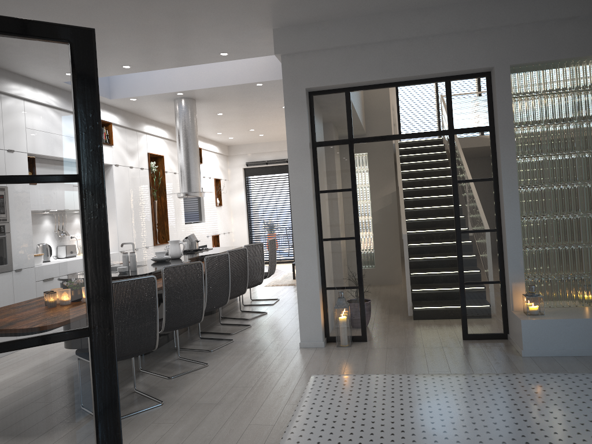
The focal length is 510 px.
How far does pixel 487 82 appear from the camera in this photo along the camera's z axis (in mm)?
5163

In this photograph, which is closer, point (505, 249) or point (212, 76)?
point (505, 249)

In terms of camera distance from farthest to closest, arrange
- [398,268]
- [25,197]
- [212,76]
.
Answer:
[398,268] → [212,76] → [25,197]

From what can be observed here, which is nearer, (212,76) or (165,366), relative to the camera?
(165,366)

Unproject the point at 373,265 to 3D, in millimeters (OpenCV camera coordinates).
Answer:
(1413, 1037, 9314)

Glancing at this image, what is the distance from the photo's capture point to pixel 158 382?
14.9 feet

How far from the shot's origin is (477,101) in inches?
205

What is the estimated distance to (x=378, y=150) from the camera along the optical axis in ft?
30.1

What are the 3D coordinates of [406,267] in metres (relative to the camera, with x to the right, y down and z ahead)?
(1.37, 0.73, 6.34)

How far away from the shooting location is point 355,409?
11.8 feet

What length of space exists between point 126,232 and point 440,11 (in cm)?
612

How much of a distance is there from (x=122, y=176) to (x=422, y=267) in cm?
514

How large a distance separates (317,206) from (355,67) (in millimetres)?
1497

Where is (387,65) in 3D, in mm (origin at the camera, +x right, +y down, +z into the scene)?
(919, -1443, 5173)

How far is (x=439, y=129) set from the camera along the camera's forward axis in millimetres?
5269

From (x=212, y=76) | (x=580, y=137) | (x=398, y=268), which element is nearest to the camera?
(x=580, y=137)

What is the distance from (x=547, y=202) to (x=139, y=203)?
6.73m

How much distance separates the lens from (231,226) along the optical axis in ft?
46.6

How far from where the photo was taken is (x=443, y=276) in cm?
677

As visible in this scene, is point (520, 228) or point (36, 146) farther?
point (520, 228)

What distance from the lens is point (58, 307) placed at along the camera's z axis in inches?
63.6

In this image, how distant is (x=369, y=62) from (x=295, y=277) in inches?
241

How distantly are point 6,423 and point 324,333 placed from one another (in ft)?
13.6
